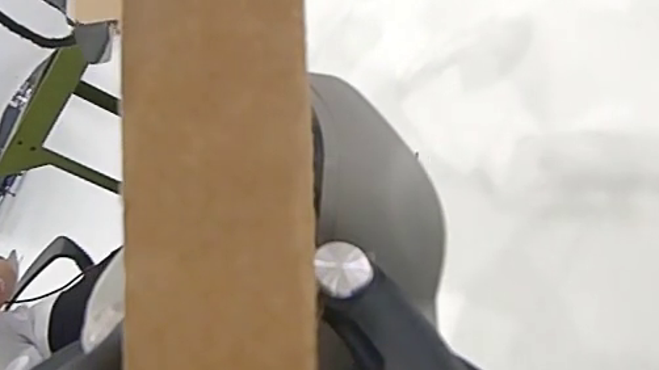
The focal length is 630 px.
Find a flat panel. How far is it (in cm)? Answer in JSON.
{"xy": [214, 186], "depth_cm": 7.4}
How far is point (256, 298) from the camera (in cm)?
7.4
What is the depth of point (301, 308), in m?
0.075
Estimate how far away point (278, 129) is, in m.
0.076
